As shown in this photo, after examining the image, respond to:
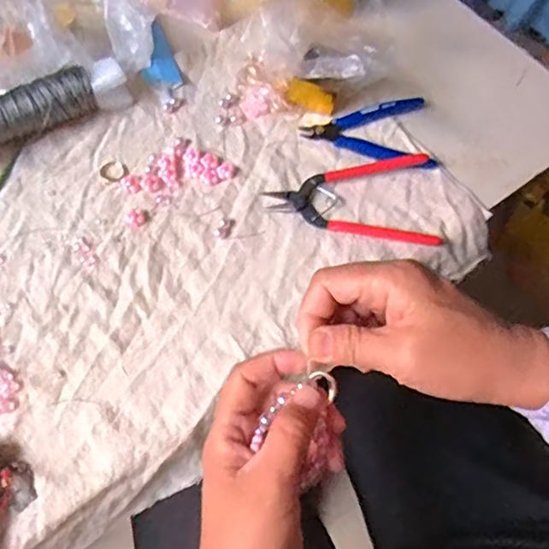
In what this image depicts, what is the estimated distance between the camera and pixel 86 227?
17.63 inches

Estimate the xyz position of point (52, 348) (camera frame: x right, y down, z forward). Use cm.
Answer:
(-16.4, 5.5, 40.3)

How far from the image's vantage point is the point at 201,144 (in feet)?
1.607

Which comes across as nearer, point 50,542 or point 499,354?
point 499,354

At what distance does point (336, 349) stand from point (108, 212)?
9.70 inches

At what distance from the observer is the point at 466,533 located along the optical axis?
40.6 cm

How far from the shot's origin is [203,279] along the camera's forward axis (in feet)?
1.412

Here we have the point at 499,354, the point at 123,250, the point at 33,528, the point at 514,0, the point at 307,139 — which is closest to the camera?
the point at 499,354

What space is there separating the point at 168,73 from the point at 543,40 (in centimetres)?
93.9

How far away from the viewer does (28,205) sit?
1.493 feet

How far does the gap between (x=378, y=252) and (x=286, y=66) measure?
0.664 feet

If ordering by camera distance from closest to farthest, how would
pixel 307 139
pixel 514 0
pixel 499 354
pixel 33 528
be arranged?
pixel 499 354, pixel 33 528, pixel 307 139, pixel 514 0

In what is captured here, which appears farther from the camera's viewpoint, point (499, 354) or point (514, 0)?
point (514, 0)

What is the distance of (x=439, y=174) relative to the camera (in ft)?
1.584

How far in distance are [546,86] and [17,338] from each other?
0.529 meters

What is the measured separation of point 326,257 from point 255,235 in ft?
0.203

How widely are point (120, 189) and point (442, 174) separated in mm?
282

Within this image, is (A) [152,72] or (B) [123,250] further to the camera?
(A) [152,72]

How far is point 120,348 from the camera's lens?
405mm

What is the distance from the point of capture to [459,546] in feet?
1.327

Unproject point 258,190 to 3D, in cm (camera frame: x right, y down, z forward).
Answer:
(-1.4, -7.2, 46.7)

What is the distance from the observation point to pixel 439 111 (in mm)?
518

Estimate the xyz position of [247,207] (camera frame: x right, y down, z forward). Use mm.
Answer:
(-23, -57, 460)
